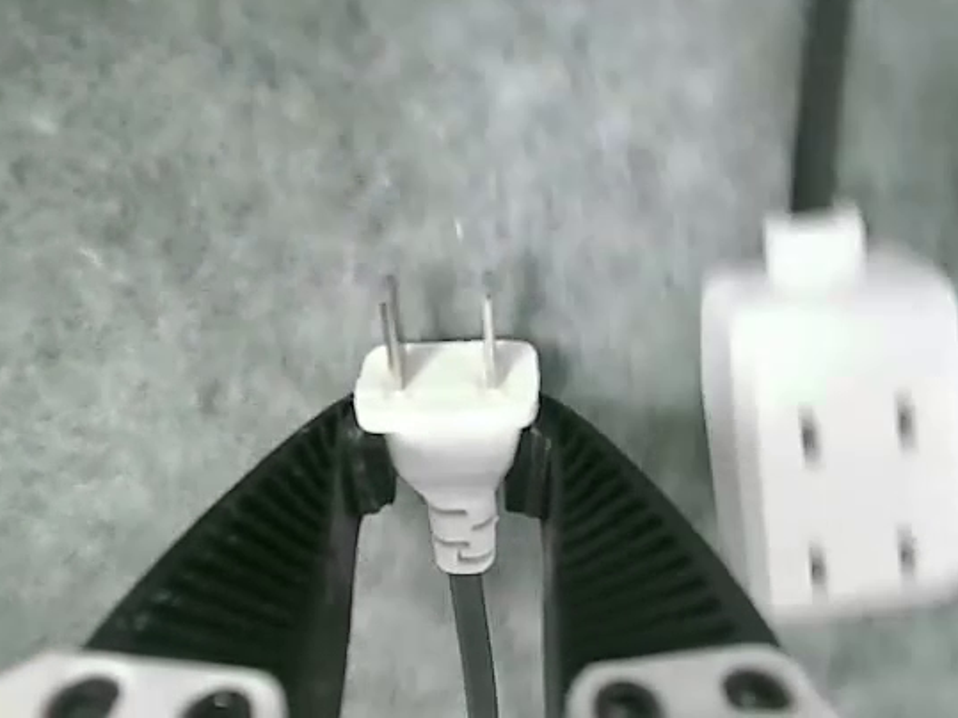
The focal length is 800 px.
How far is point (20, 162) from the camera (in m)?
0.107
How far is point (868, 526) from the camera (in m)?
0.107
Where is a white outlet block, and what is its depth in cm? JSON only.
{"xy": [838, 430], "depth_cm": 10.3}
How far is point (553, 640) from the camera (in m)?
0.085
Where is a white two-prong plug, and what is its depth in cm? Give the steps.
Pixel: (445, 395)
Endpoints: (355, 403), (517, 451)
Span in the image = √((517 - 355)² + (451 - 403)²) = 169 px
Actual span ≈ 2.3 cm
Depth = focal length × actual span / span in the image = 800 × 2.3 / 169 = 10.9 cm
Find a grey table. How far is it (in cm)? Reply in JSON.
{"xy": [114, 130], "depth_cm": 10.5}
